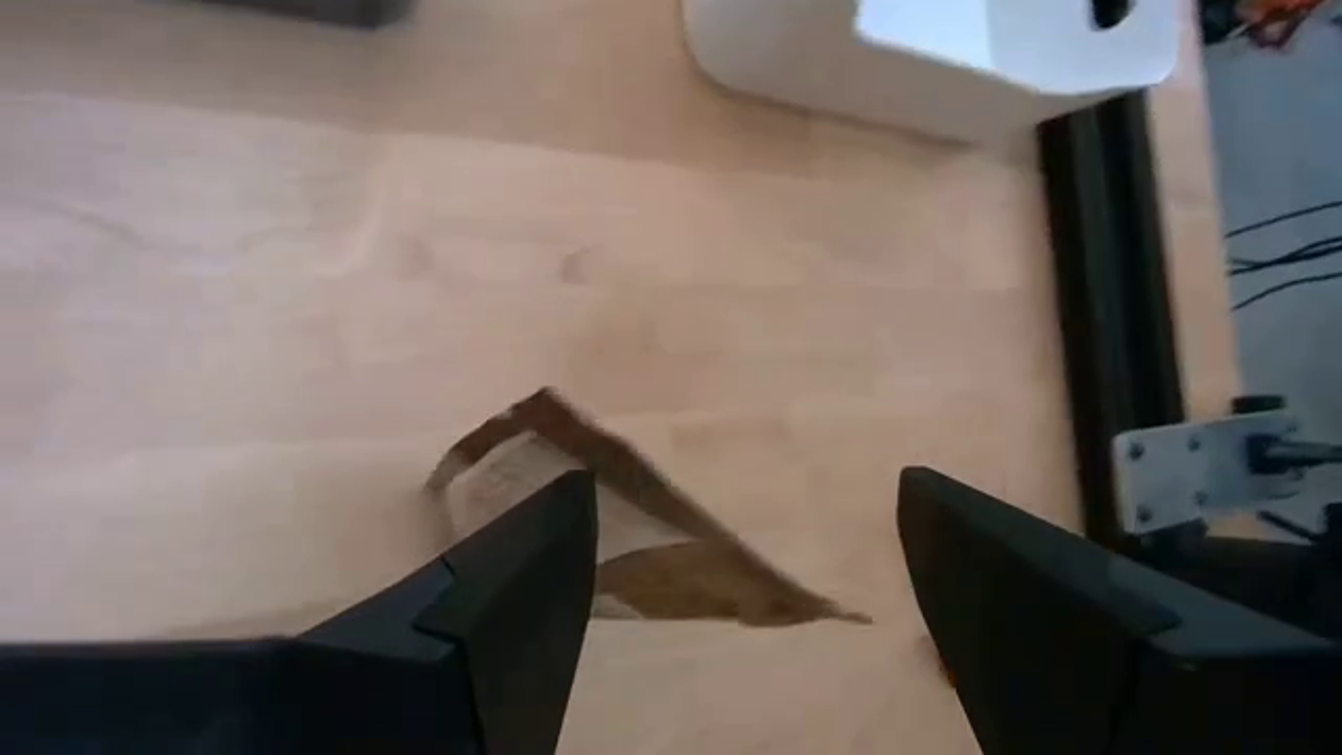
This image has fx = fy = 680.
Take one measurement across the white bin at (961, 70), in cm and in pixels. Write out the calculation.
Real size ≈ 19.0 cm
Edge pixels: (707, 71), (1171, 71)
Size in the image = 1171 - 707 = 464 px
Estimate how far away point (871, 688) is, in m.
0.278
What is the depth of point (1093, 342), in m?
0.343
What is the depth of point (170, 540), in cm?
17.6
